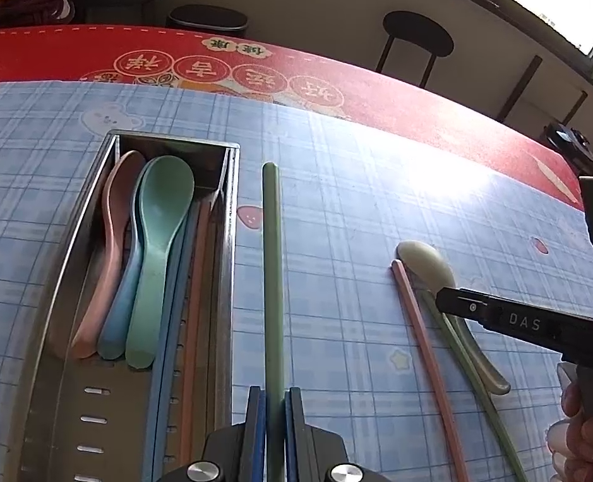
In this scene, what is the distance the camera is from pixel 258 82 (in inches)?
17.66

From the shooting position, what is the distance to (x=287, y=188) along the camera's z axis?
325mm

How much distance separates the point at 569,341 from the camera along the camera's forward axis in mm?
157

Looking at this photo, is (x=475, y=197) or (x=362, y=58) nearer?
(x=475, y=197)

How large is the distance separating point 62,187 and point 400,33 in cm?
120.9

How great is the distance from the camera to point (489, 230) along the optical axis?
1.280ft

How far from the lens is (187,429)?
6.87 inches

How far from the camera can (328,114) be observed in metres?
0.44

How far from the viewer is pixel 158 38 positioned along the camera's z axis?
1.577 ft

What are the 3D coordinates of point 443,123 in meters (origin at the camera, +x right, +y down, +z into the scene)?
(0.223, -0.184, 0.547)

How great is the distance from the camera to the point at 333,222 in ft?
1.03

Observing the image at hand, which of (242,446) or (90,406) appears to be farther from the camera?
(90,406)

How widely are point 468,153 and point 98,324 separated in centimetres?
50.0

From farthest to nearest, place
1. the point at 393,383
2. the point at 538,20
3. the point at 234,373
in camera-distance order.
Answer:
the point at 538,20
the point at 393,383
the point at 234,373

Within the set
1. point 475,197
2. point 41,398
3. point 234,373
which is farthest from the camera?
point 475,197

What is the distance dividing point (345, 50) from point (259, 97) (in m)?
0.97

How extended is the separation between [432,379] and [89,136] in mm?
339

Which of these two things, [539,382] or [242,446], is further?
[539,382]

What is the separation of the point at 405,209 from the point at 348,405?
0.21 m

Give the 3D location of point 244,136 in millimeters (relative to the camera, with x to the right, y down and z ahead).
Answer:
(-48, -100, 358)

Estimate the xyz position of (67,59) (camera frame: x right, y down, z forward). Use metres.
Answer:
(-0.281, -0.243, 0.393)

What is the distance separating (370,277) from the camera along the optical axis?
0.29m

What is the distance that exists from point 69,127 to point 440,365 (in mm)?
370
